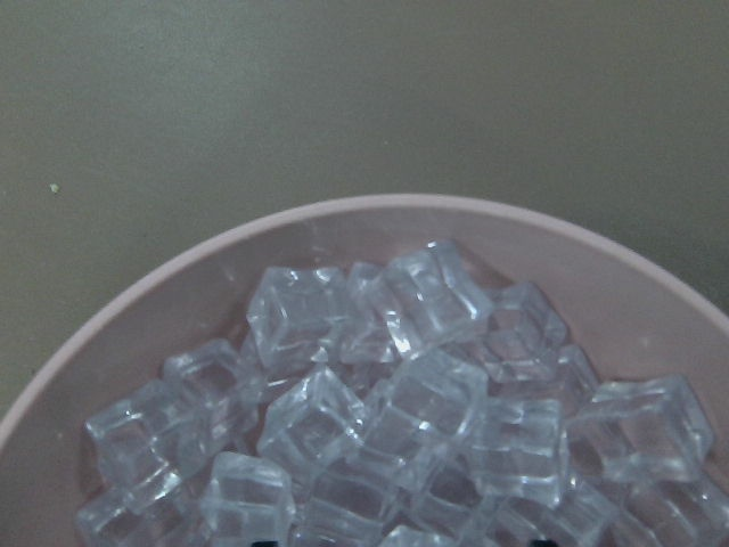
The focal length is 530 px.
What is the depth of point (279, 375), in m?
0.155
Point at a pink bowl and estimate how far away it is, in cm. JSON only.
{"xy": [644, 325], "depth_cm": 14.8}
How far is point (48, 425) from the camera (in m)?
0.121
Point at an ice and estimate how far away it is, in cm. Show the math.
Pixel: (641, 430)
Edges: (639, 383), (641, 479)
Apparent size = √((641 - 639)² + (479 - 383)²) = 96 px
True size ≈ 2.6 cm
Depth = focal length × true size / apparent size = 530 × 2.6 / 96 = 14.4 cm
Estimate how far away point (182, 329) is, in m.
0.141
